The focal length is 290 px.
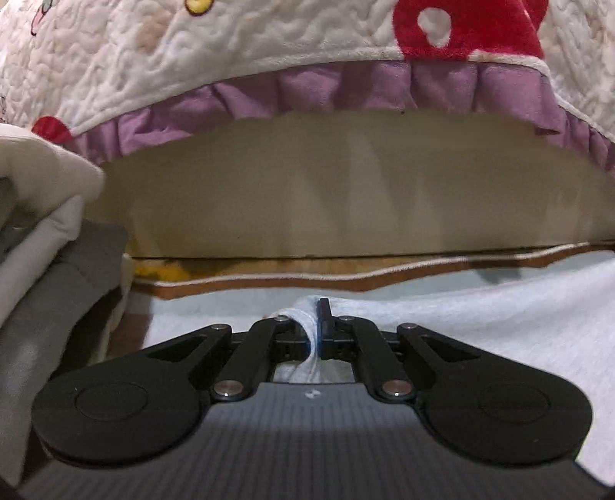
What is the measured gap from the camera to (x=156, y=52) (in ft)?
0.624

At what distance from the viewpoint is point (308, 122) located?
0.260m

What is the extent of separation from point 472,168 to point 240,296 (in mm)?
301

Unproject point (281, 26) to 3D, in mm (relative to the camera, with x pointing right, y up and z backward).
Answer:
(-25, 179, -191)

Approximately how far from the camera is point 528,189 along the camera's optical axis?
289 mm

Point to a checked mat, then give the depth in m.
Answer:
[215,304], 0.309 m

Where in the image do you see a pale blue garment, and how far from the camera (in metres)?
(481,308), 0.241 metres

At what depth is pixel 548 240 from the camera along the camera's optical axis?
33.5 cm

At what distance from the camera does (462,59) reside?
184mm

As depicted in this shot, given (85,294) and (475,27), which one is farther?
(85,294)

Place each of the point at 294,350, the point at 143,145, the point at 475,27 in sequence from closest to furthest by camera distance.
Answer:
the point at 294,350 → the point at 475,27 → the point at 143,145

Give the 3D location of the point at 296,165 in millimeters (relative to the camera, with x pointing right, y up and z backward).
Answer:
(-15, 78, -289)

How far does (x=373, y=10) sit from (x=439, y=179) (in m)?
0.191

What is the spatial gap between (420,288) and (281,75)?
0.848ft

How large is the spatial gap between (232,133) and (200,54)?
8.8cm

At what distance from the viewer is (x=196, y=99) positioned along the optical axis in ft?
0.729

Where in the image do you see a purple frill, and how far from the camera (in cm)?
(346, 90), 23.3 cm

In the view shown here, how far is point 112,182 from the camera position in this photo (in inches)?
11.25

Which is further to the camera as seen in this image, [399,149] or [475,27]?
[399,149]

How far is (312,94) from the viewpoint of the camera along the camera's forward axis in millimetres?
235
